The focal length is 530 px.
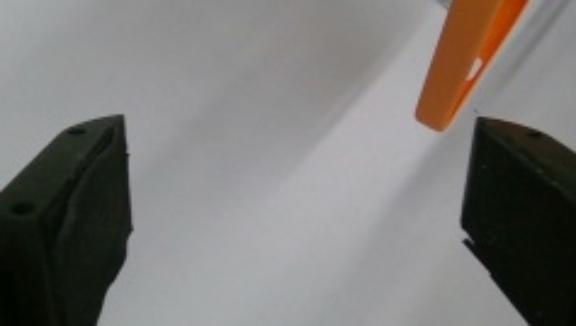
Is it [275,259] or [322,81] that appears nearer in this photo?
[275,259]

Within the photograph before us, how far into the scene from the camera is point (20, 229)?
0.069 meters

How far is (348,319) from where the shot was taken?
24.2 cm

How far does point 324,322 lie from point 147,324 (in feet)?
0.256

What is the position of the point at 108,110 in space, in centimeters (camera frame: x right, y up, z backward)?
(-8.1, 2.4, -23.5)

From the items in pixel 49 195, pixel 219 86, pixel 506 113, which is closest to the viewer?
pixel 49 195

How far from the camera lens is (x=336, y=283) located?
0.801ft

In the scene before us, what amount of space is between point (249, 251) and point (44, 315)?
0.167 meters

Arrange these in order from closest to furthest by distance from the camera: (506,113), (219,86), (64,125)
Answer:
(64,125), (219,86), (506,113)

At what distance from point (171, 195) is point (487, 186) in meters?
0.161

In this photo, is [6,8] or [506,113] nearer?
[6,8]

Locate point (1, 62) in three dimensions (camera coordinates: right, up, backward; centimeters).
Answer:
(-12.7, 4.5, -22.7)

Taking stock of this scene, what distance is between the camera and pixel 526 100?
0.954ft

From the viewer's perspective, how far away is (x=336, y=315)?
24.1cm

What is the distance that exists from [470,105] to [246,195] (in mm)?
129

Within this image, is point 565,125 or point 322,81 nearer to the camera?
point 322,81

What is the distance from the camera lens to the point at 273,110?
0.254 meters

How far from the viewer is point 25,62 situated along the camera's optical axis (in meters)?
0.229

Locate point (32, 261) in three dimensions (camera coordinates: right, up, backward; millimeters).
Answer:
(-34, -13, -70)

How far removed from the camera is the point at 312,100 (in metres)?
0.260

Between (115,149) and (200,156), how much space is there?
0.145m

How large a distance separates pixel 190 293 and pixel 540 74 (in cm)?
22.1

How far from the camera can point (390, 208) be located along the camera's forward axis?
25.9cm
